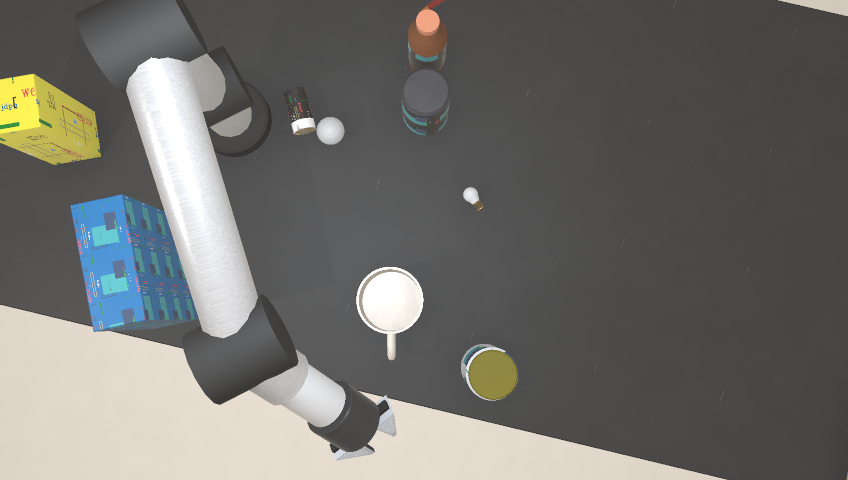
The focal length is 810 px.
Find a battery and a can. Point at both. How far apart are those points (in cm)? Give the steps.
Battery: pixel (299, 110), depth ≈ 115.0 cm
Can: pixel (425, 100), depth ≈ 106.1 cm
Gap across the image ≈ 17.9 cm
Depth gap = 115.0 − 106.1 = 8.9 cm
Total distance = √(gap across the image² + depth gap²) = √(17.9² + 8.9²) = 20.0 cm
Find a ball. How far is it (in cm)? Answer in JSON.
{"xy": [330, 130], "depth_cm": 114.1}
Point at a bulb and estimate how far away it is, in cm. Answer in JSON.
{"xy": [472, 197], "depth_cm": 115.3}
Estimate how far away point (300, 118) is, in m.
1.149
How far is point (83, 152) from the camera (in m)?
1.137
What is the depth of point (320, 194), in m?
1.172
